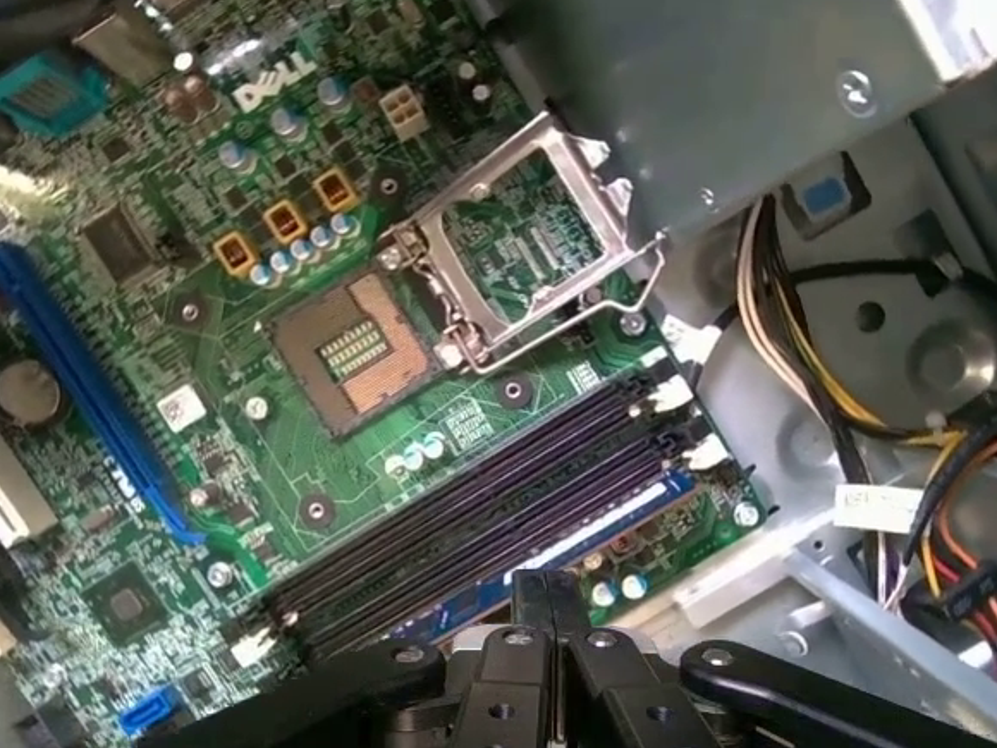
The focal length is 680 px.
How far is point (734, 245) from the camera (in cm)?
22.1
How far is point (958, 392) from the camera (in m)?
0.227
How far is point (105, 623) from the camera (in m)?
0.223
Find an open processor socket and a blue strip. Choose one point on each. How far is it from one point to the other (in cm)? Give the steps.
Open processor socket: at (349, 343), depth ≈ 21.5 cm
Blue strip: at (573, 542), depth ≈ 19.4 cm
Gap across the image ≈ 9.0 cm
Depth gap = 21.5 − 19.4 = 2.1 cm
Distance = √(gap across the image² + depth gap²) = √(9.0² + 2.1²) = 9.2 cm
